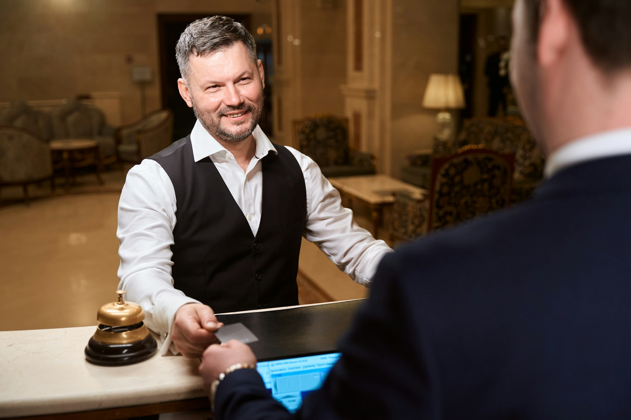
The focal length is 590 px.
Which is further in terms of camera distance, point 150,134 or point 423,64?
point 150,134

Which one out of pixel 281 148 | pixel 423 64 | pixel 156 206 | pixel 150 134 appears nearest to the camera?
pixel 156 206

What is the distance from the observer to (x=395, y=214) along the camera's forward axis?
523 cm

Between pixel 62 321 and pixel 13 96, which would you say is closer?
pixel 62 321

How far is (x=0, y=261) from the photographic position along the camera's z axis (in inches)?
212

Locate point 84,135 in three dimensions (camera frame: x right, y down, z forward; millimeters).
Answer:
(-3843, -1233, 9789)

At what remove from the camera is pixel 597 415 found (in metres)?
0.53

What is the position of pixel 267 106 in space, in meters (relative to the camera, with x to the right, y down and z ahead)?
(-1.09, -2.34, 13.31)

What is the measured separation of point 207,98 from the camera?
65.6 inches

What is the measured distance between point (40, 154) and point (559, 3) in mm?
7888

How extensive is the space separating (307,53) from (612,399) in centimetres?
1010

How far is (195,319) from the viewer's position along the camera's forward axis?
110 cm

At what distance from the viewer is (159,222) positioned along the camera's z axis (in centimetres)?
153

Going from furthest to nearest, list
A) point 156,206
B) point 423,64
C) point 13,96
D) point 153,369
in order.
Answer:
point 13,96, point 423,64, point 156,206, point 153,369

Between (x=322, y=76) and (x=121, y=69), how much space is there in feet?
14.3

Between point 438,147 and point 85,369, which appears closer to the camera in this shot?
point 85,369

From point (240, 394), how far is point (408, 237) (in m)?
4.32

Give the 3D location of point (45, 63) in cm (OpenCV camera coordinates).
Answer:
(-523, -285, 1142)

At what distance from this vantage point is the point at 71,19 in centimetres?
1145

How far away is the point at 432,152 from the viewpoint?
6.95 metres

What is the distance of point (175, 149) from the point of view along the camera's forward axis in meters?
1.70

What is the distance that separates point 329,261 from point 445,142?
2.32 m

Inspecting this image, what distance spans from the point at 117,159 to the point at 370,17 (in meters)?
4.71
